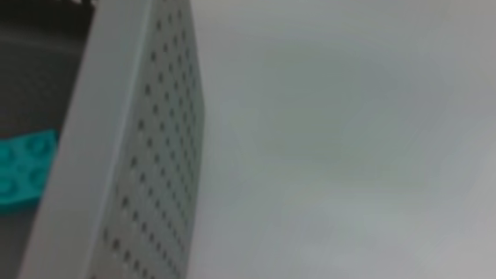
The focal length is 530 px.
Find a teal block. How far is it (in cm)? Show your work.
Position in the image: (22, 178)
Opposite edges: (29, 134), (29, 206)
Size in pixels = 206 - 134 = 72 px
Actual size ≈ 3.2 cm
Distance from the camera = focal length × actual size / size in pixels = 530 × 3.2 / 72 = 23.6 cm
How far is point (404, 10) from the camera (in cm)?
29.4
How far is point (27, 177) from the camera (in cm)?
22.9
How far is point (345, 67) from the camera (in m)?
0.278
